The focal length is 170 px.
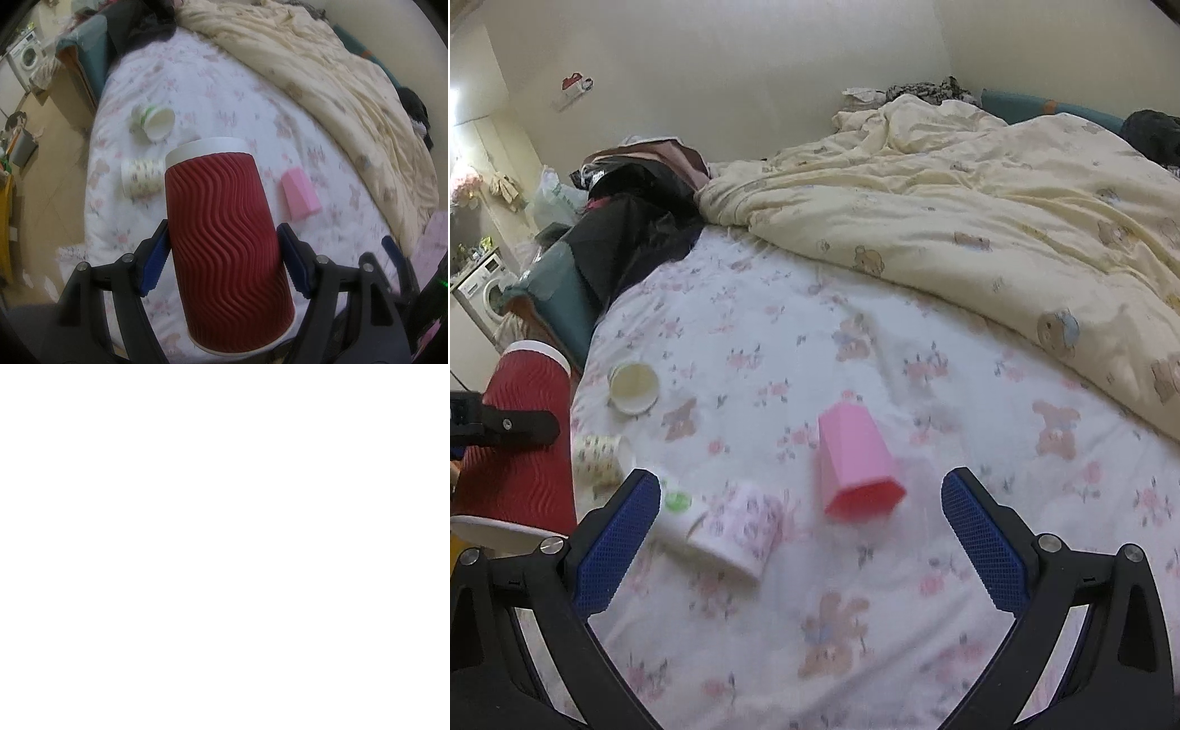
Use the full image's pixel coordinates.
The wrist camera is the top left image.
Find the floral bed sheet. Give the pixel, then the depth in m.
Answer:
(210, 89), 0.406 m

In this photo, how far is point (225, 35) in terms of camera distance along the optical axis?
0.45 m

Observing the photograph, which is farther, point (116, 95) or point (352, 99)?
point (352, 99)

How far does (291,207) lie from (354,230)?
0.21m

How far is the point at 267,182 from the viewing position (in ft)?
1.13

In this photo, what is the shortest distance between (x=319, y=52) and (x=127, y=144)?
853mm

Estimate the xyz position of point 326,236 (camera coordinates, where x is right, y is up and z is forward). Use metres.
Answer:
(0.225, -0.127, 0.320)

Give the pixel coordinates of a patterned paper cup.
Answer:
[141, 177]

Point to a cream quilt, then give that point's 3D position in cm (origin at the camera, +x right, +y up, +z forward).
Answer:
(322,73), at (33.7, 37.0, 44.4)

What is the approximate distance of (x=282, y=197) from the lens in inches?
13.24

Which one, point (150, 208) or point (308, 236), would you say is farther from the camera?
point (308, 236)

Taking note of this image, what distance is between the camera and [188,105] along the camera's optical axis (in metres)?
0.37

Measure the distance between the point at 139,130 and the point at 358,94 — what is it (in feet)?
2.49

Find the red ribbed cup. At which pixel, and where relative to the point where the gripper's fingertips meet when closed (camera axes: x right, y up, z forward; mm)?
(224, 238), offset (0, 5, -46)

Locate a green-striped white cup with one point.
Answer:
[155,121]

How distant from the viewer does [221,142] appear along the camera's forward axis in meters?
0.11

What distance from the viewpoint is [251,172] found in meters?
0.11

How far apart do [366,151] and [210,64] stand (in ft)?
1.74

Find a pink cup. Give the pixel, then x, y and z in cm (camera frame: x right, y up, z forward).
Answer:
(300,192), at (13.6, -2.3, 29.4)

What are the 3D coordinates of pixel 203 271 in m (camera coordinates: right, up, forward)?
(-0.011, -0.048, 0.081)

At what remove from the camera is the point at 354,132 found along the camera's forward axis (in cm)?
36.6

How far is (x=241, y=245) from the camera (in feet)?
0.28

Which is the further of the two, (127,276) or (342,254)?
(342,254)
